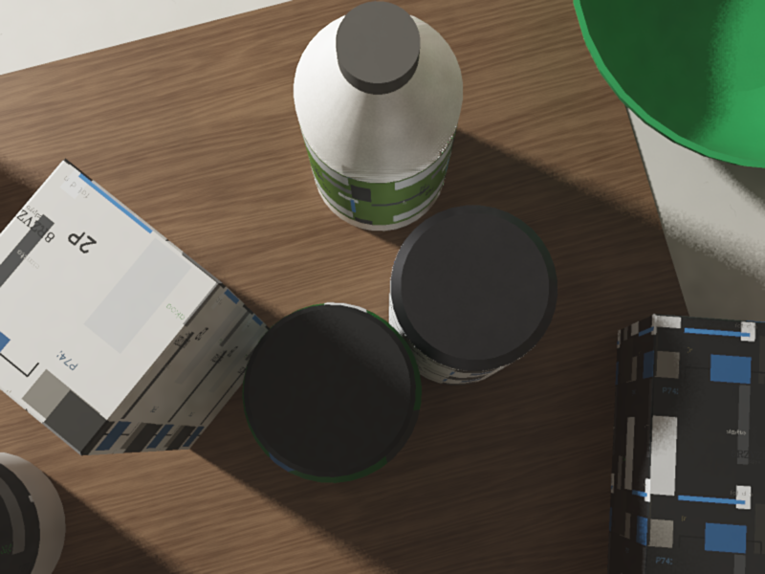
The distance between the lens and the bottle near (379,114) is 410 mm.
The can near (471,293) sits 428 mm from the camera.
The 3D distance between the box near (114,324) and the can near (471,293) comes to 143 mm.
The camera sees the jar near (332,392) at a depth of 405 mm.
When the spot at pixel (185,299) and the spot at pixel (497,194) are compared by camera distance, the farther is the spot at pixel (497,194).
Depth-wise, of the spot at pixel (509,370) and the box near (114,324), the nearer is the box near (114,324).
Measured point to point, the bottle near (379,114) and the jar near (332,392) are 105 mm apart.
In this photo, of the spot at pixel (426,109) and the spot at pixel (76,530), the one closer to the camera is the spot at pixel (426,109).
